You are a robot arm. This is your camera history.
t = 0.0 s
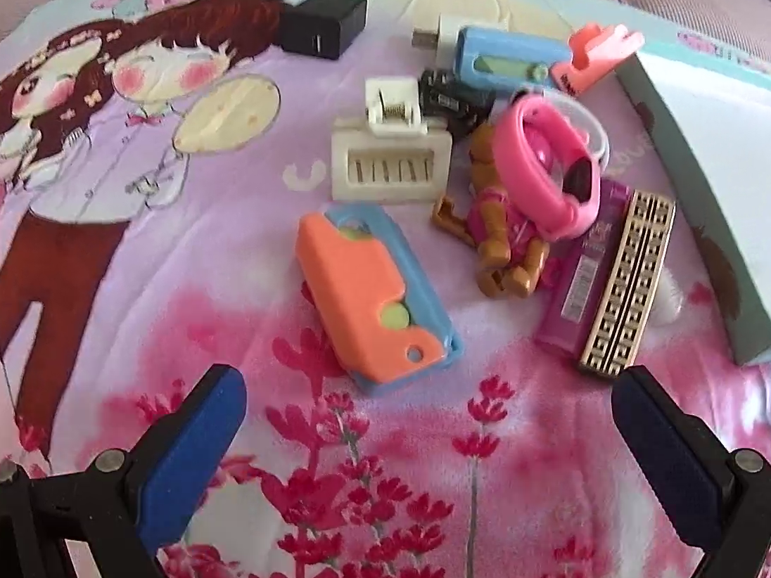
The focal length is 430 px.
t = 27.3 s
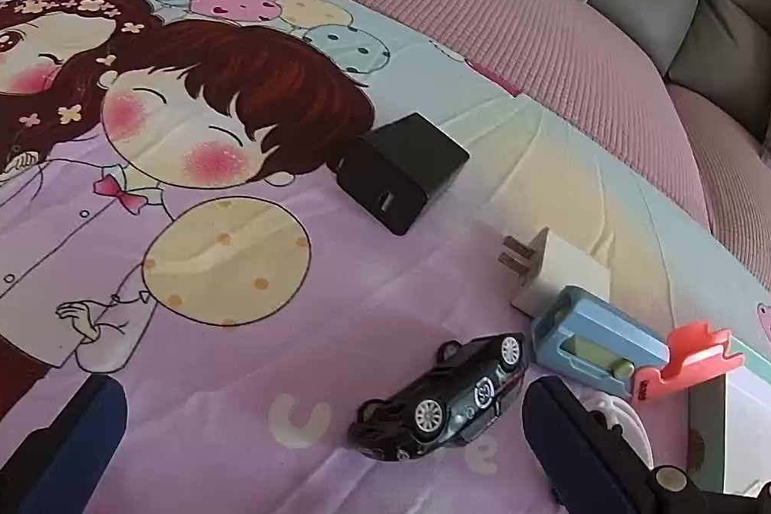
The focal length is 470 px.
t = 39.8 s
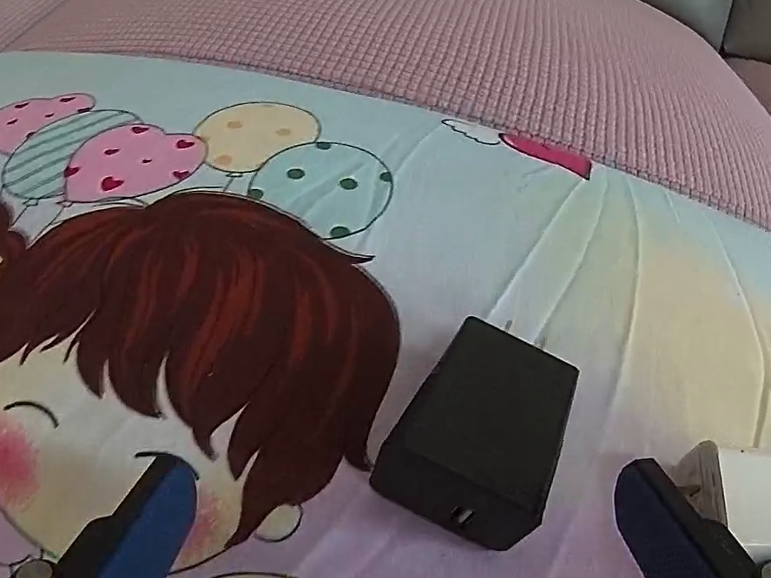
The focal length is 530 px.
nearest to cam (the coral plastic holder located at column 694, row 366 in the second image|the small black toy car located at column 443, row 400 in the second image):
the small black toy car
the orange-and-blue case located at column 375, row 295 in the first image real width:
1.6 inches
